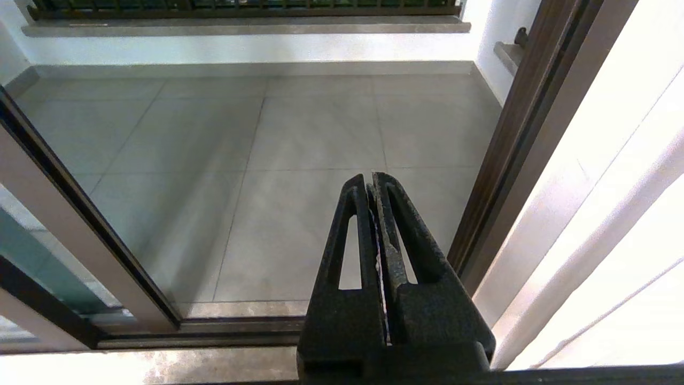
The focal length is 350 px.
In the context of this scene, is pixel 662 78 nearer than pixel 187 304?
Yes

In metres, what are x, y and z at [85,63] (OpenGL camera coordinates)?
(-1.437, 0.724, -1.893)

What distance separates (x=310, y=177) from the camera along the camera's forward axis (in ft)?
4.529

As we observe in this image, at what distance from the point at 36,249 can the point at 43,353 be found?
38.7 centimetres

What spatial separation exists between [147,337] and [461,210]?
107.2cm

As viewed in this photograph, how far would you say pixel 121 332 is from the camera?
0.952m

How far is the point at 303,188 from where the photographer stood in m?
1.340

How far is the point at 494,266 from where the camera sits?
640mm

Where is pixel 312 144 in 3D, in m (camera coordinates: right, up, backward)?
(-0.137, 0.220, -1.516)

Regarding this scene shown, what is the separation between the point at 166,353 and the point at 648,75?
3.619 feet

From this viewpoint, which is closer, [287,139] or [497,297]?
[497,297]

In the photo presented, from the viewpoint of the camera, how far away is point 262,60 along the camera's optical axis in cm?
191.9

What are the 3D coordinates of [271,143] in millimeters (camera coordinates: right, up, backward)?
(-319, 226, -1521)

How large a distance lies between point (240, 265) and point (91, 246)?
1.546 feet

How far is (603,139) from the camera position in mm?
378

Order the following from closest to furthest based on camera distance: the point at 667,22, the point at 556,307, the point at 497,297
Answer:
the point at 667,22, the point at 556,307, the point at 497,297

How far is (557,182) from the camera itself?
0.455 metres

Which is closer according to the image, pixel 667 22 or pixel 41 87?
pixel 667 22

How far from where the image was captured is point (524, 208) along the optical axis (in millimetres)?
528

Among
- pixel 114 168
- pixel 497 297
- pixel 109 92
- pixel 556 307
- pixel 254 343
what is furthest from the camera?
pixel 109 92

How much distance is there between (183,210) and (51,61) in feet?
4.686

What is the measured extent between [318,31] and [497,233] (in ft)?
5.189

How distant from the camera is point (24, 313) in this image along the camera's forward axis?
2.527 feet
